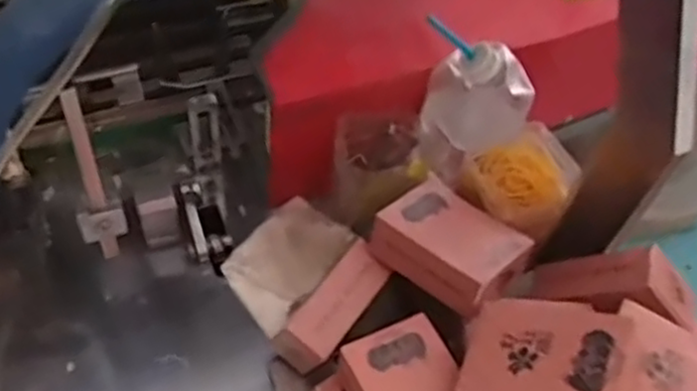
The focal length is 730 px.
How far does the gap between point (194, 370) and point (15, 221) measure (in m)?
0.355

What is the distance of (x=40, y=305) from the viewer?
2.221 ft

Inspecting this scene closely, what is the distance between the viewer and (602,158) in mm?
574

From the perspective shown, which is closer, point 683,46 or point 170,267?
point 683,46

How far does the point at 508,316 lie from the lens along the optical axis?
52.9 centimetres

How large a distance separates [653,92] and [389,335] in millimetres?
252

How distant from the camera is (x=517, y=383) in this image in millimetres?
488

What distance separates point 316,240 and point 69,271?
0.835 ft

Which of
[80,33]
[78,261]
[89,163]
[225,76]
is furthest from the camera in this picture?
[225,76]

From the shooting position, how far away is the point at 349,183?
664mm

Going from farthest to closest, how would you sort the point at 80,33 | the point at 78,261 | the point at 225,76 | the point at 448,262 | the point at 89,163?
the point at 225,76
the point at 78,261
the point at 89,163
the point at 448,262
the point at 80,33

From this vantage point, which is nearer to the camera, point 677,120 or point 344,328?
point 677,120

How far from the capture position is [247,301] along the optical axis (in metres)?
0.673

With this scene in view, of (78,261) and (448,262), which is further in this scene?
(78,261)

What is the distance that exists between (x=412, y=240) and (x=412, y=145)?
153 millimetres

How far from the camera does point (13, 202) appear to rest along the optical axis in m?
0.512

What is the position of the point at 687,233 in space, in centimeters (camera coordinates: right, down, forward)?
(76.4, 8.8, 171.7)

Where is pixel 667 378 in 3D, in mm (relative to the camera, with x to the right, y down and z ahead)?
(220, 127, 520)

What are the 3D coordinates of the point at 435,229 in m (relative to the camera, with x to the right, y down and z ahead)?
(0.067, 0.027, 0.577)

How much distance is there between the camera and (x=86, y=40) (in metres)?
0.397

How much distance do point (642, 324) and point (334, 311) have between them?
0.741ft

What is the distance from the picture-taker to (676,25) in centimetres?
48.7

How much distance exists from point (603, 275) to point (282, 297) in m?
0.276
